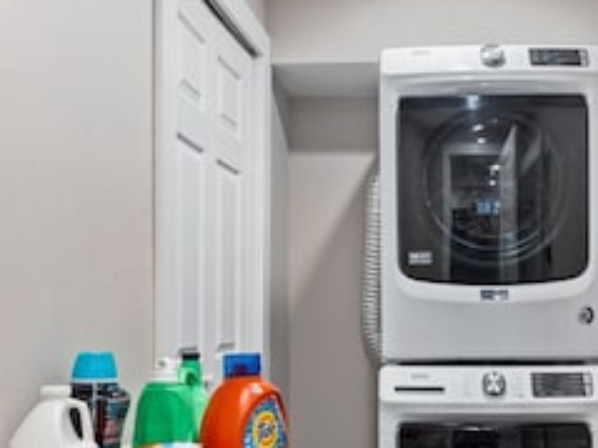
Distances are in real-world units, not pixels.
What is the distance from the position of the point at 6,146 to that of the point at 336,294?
203 centimetres

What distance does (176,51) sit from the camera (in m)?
1.96

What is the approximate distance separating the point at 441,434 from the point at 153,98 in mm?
1206

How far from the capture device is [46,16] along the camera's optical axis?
1.41m

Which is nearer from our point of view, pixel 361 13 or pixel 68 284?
pixel 68 284

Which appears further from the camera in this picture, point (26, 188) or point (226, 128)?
point (226, 128)

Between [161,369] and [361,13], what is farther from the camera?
[361,13]

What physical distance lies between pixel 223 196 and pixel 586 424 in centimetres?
127

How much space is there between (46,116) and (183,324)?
0.78m

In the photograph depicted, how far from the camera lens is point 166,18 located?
1.89m

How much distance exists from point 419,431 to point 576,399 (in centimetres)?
47

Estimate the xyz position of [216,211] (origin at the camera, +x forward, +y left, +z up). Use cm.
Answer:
(235, 22, 3)

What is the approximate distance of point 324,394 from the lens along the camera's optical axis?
10.3ft

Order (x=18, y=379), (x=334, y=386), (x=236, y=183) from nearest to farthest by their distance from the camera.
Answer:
(x=18, y=379) → (x=236, y=183) → (x=334, y=386)

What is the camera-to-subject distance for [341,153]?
3242 mm

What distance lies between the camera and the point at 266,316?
9.05ft

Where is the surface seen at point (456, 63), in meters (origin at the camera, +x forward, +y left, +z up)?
(2.34, -0.48, 0.47)

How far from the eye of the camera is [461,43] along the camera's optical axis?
2.74 meters

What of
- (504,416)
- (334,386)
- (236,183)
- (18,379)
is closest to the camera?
(18,379)

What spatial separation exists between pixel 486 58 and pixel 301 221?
115cm

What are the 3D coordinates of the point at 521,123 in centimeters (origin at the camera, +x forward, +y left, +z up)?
(235, -68, 30)

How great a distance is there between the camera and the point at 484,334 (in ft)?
7.46

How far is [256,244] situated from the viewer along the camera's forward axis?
2.73 meters
